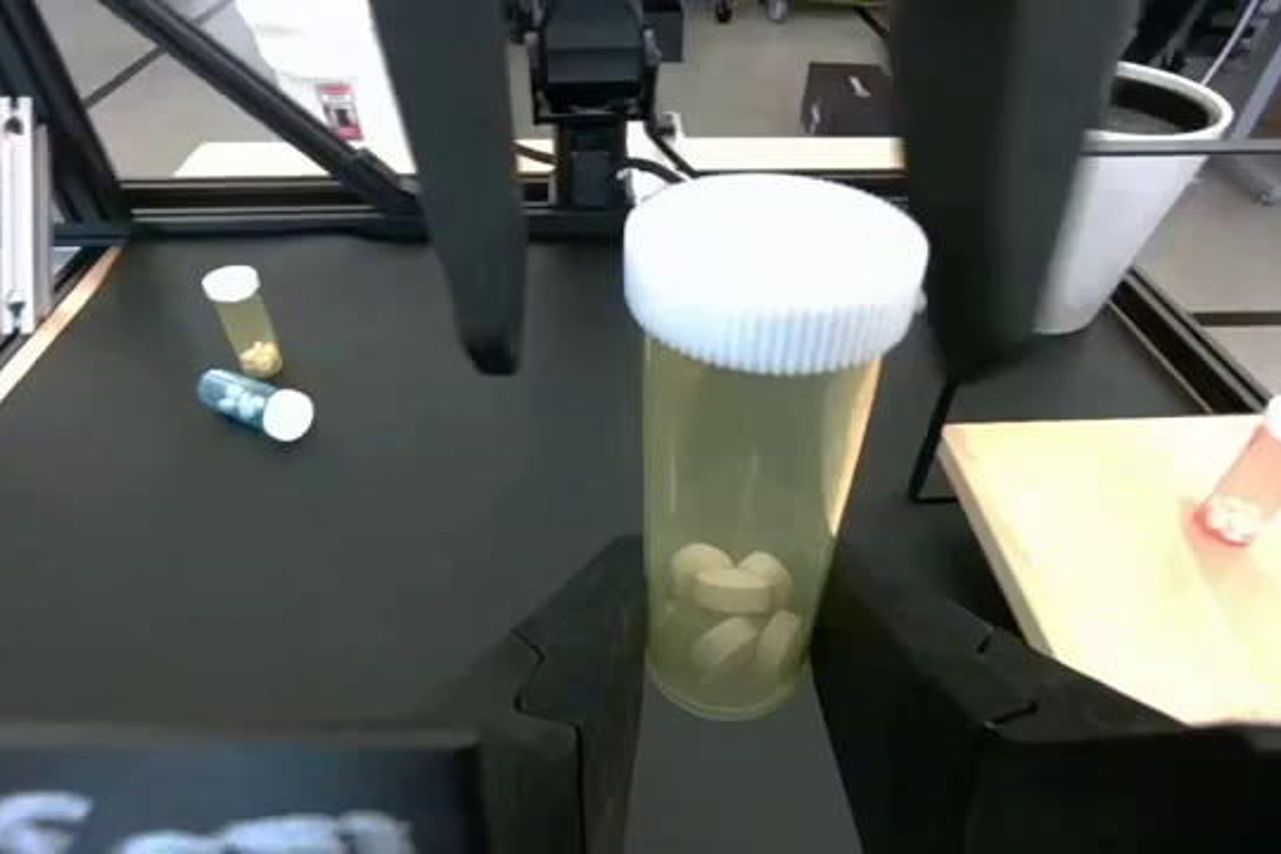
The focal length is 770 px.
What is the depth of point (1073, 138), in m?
0.073
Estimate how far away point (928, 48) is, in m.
0.085
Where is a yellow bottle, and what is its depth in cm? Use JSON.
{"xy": [750, 451], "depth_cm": 7.6}
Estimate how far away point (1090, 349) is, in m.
0.488
